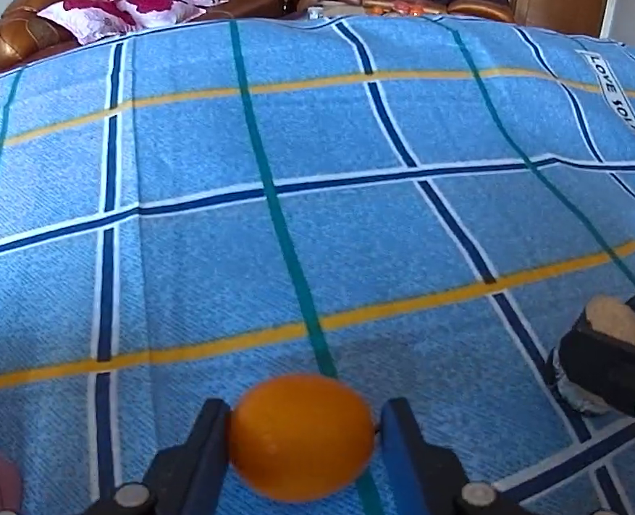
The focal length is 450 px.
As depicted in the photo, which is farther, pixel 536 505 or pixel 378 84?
pixel 378 84

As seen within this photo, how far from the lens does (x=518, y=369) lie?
0.473 ft

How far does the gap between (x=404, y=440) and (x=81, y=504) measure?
9.7cm

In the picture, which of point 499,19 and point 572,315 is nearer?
point 572,315

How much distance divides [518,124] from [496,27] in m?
0.105

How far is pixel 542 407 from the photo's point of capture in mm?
132

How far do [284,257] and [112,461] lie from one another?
10.3 cm

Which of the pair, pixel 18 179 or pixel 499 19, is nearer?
pixel 18 179

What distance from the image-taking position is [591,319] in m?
0.120

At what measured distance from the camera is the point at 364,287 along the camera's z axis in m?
0.171

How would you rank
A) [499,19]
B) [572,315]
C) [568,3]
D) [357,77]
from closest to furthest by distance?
[572,315] < [357,77] < [499,19] < [568,3]

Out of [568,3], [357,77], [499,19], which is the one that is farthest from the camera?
[568,3]

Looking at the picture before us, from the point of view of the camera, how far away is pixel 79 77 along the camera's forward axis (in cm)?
23.8

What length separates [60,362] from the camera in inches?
5.55

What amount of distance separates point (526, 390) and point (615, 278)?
87mm

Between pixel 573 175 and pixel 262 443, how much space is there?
0.775ft

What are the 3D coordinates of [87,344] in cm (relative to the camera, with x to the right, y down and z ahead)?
(-8.6, 3.1, 14.8)

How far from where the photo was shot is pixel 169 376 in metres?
0.140

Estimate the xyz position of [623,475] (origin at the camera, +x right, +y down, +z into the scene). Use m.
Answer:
(0.105, 0.070, 0.110)

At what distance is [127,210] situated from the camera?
0.192 metres

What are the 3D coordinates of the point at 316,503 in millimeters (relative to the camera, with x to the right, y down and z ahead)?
(0, 69, 111)

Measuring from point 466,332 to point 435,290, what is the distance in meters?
0.022

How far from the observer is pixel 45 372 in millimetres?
137
